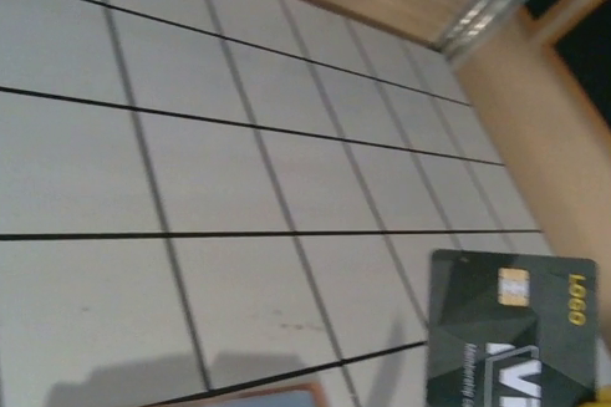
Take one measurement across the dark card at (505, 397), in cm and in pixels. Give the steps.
Real size ≈ 5.0 cm
Endpoints: (425, 395), (590, 401)
Size in the image = sqrt((590 - 425)^2 + (401 - 395)^2) = 165 px
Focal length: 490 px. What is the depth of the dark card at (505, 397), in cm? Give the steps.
Distance from the camera = focal length * real size / size in the image = 490 * 5.0 / 165 = 14.8 cm
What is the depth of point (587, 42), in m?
0.614
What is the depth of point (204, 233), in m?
0.319
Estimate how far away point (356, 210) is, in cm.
41.9
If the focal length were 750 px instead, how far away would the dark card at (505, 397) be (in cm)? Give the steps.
Distance from the camera = focal length * real size / size in the image = 750 * 5.0 / 165 = 22.7 cm
